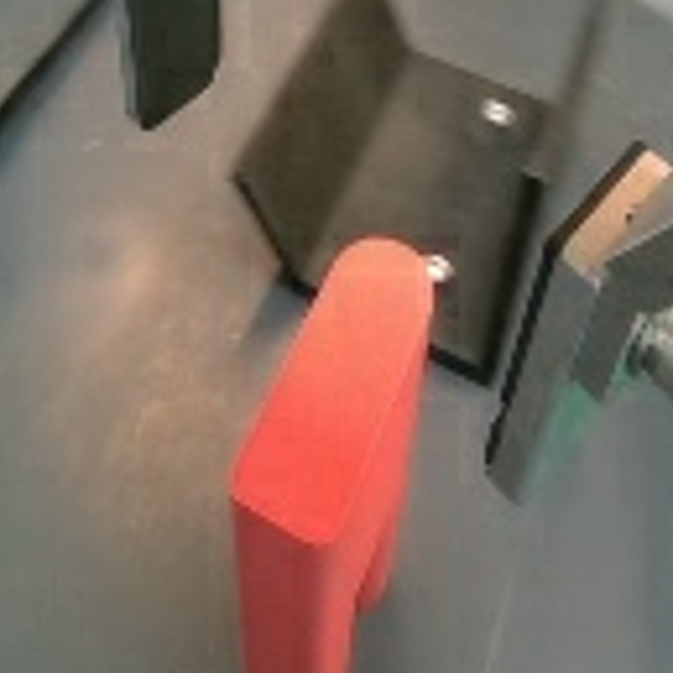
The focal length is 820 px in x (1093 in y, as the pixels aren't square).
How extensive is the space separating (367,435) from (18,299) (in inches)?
7.62

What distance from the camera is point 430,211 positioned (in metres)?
0.333

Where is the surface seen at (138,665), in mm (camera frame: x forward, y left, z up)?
(242, 60, -75)

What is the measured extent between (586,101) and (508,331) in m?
0.119

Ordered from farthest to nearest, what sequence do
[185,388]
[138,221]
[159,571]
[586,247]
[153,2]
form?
[138,221]
[185,388]
[159,571]
[153,2]
[586,247]

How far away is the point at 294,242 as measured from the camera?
0.312 metres

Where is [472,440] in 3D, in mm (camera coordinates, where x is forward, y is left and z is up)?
(289, -47, -28)

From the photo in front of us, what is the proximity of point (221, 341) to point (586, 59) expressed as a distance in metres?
0.152

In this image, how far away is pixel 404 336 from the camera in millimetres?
179

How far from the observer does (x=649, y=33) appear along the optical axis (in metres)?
0.408

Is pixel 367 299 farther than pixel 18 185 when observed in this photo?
No

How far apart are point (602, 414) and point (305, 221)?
12.1 cm

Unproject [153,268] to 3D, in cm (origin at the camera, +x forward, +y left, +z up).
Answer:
(32.0, 7.2, 2.0)

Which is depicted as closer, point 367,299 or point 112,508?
point 367,299

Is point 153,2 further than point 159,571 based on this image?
No

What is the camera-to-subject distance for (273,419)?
167mm

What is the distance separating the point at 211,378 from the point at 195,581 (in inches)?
2.42

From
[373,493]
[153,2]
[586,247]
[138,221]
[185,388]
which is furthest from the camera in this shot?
[138,221]

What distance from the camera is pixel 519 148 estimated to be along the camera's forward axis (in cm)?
35.4

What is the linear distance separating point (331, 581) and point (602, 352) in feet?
0.242

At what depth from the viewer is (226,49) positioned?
1.275 feet

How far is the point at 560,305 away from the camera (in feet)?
0.371

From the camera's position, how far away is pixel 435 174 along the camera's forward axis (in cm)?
34.3
